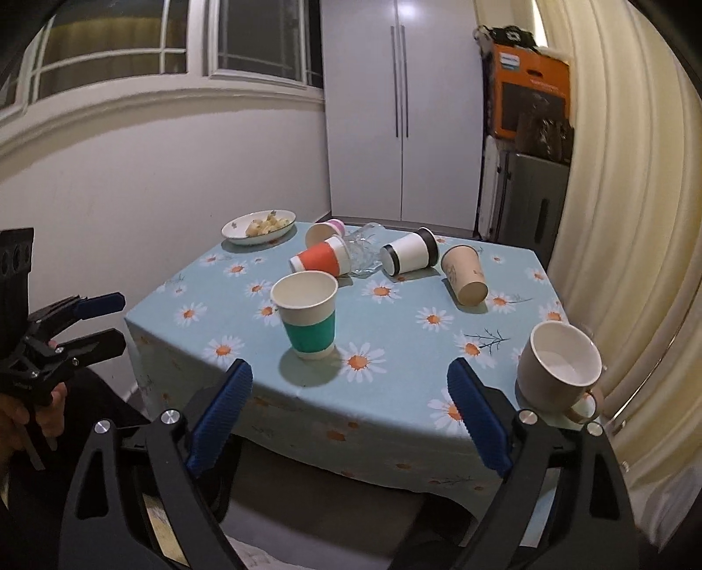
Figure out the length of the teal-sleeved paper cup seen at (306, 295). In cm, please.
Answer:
10.6 centimeters.
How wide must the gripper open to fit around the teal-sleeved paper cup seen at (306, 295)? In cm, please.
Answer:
6.0 centimeters.
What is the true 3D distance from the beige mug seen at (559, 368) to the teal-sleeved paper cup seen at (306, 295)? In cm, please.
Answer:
33.6 centimeters.
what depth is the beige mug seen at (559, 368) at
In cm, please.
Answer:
25.0 centimeters.
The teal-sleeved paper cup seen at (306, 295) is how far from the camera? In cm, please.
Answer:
32.2 centimeters.
